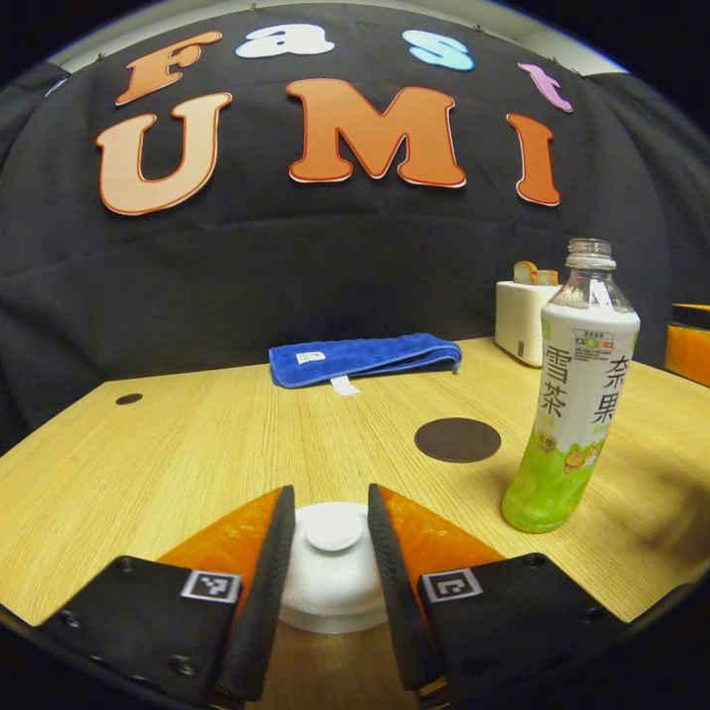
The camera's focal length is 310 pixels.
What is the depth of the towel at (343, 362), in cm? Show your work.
Actual size ≈ 35.9 cm
Edge pixels: (270, 369), (462, 353)
Size in the image = √((462 - 270)² + (369 - 353)²) = 193 px
Distance = focal length × actual size / size in the image = 310 × 35.9 / 193 = 57.7 cm
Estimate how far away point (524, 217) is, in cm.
52.1
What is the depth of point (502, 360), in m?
0.537
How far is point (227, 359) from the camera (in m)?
0.660
